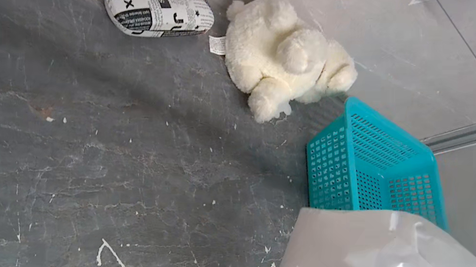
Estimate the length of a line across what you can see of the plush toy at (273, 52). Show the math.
True span: about 13.6 cm
Edges: (228, 70), (322, 33)
Apparent span = sqrt((322 - 228)^2 + (70 - 33)^2) = 101 px
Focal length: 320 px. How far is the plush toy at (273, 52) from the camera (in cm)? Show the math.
Distance = focal length * true span / apparent span = 320 * 13.6 / 101 = 43.1 cm
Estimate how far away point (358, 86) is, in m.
0.709
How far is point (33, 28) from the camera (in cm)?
33.5
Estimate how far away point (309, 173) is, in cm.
57.1
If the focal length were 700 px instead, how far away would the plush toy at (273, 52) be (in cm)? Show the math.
Distance = focal length * true span / apparent span = 700 * 13.6 / 101 = 94.3 cm
